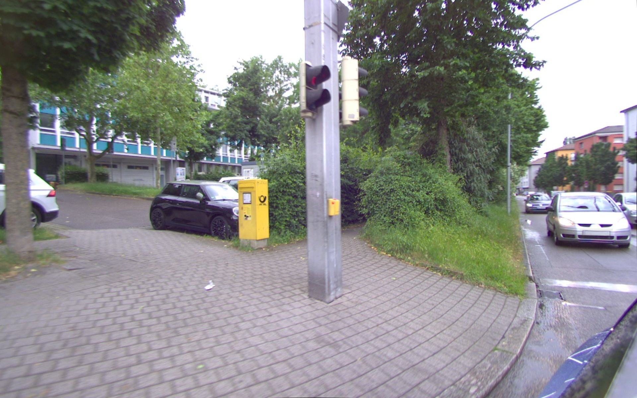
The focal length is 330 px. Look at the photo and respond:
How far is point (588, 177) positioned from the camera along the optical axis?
257 ft

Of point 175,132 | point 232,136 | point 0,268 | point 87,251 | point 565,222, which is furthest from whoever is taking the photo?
point 232,136

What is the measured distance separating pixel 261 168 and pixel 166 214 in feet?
11.3

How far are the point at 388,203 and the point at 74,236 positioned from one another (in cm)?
726

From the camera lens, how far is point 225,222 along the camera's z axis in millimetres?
8229

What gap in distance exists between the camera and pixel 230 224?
6.96 metres

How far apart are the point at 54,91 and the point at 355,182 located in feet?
26.0

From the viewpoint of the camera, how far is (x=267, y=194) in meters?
6.84

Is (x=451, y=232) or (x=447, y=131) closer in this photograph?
(x=451, y=232)

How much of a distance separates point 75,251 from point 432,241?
6711mm

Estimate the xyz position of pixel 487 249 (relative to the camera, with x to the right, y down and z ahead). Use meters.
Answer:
(3.38, 1.02, 6.41)

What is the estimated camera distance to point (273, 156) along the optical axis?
7619 mm

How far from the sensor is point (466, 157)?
11.3 meters

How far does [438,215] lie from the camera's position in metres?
7.47

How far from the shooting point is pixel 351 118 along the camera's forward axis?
443 cm

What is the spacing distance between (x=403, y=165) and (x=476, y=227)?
2185 mm

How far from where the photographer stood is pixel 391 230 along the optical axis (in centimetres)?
730

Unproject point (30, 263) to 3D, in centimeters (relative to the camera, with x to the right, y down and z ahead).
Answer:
(-402, 93, 468)

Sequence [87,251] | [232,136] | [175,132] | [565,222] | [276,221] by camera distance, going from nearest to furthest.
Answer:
[87,251] < [276,221] < [565,222] < [175,132] < [232,136]

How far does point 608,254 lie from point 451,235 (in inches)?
204

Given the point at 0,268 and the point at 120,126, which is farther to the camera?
the point at 120,126

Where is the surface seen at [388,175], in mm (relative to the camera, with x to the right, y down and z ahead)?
(1850, -469, 8260)

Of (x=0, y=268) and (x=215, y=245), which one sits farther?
(x=215, y=245)
